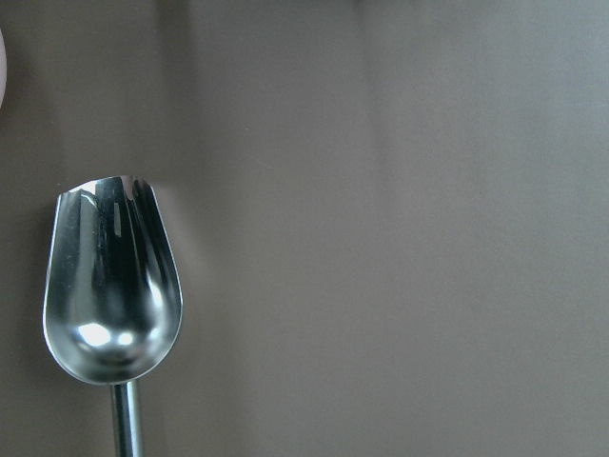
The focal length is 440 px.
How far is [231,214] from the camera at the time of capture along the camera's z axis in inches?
13.26

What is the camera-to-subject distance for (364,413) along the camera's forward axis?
345mm

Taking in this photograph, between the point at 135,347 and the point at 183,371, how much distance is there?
4.7 cm

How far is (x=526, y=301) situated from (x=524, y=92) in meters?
0.159

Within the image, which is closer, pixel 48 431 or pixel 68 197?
pixel 68 197

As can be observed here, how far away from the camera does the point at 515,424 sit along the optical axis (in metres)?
0.345

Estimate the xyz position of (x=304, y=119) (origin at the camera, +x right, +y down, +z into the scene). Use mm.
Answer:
(-1, -81, 333)

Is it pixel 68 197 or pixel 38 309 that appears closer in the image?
pixel 68 197

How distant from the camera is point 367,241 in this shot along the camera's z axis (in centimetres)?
33.8

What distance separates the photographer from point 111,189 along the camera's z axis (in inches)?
12.82

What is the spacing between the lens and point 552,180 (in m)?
0.335

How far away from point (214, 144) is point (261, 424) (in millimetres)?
221

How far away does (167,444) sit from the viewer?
0.347 meters

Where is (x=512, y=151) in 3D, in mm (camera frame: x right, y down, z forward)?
(157, -57, 334)

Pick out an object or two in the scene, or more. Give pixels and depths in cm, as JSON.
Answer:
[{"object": "metal scoop", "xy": [112, 295], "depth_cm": 31.5}]

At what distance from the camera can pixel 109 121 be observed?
0.333 meters

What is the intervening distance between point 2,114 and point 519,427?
466 millimetres
